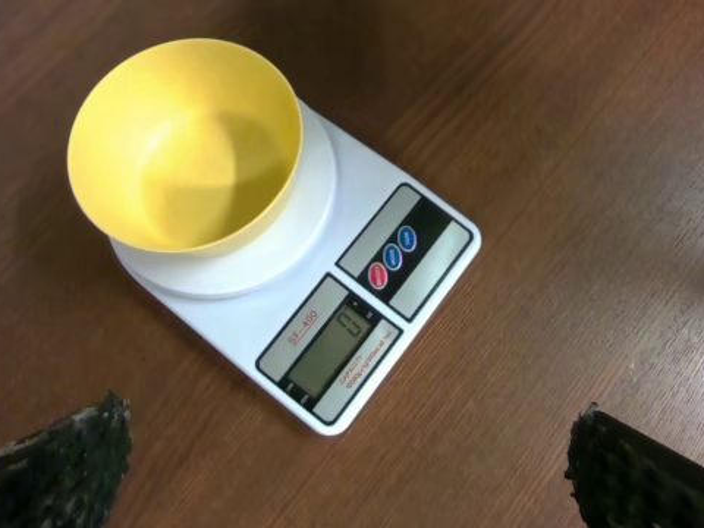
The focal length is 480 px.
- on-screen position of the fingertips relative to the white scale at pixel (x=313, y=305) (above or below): Below.
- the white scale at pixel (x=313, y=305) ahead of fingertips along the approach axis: 17 centimetres.
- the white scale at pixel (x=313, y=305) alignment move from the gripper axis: Left: 3 centimetres / down: 7 centimetres.
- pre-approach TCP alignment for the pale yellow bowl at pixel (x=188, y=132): Left: 10 centimetres / up: 2 centimetres.
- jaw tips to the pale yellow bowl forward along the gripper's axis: 22 centimetres.
